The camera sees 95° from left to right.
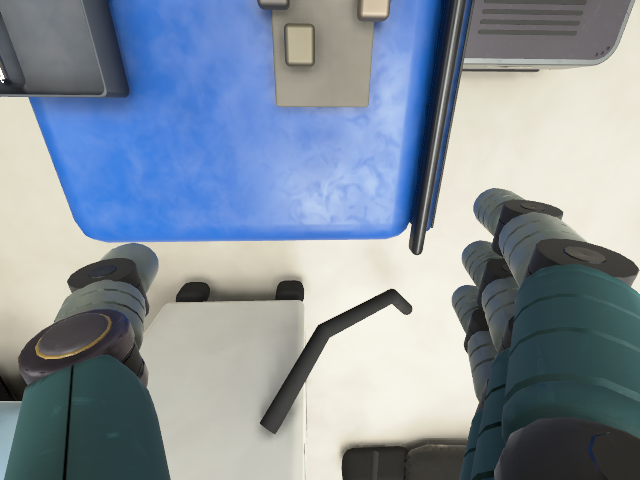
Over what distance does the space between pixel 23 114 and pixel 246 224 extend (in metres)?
1.191

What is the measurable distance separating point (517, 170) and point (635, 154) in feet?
1.600

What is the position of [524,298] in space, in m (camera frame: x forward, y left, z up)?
(0.094, -0.065, -0.019)

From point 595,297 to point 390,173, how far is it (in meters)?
0.410

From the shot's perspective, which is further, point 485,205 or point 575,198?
point 575,198

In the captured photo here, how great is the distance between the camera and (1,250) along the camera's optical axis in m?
1.292

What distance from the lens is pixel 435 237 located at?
1.351 m

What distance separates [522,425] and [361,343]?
5.401ft

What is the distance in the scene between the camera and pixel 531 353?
0.070m

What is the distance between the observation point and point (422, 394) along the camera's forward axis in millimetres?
1807

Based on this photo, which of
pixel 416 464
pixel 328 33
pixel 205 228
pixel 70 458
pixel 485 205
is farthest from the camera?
pixel 416 464

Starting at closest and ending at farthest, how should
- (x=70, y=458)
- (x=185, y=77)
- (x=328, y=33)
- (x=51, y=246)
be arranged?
1. (x=70, y=458)
2. (x=328, y=33)
3. (x=185, y=77)
4. (x=51, y=246)

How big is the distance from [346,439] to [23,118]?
2351 millimetres

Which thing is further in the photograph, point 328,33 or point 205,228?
point 205,228

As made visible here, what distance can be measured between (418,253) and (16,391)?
92.46 inches

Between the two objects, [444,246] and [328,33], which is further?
[444,246]

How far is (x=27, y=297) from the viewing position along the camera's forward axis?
139.9 cm

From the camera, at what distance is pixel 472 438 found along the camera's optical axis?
0.126m

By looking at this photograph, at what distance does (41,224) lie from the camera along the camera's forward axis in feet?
4.097

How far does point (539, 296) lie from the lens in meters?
0.088

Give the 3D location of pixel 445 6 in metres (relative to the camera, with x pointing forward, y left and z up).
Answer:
(0.385, -0.164, 0.304)

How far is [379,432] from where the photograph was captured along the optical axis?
1.951 metres

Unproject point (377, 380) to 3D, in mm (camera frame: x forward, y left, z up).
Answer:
(1738, -339, -828)
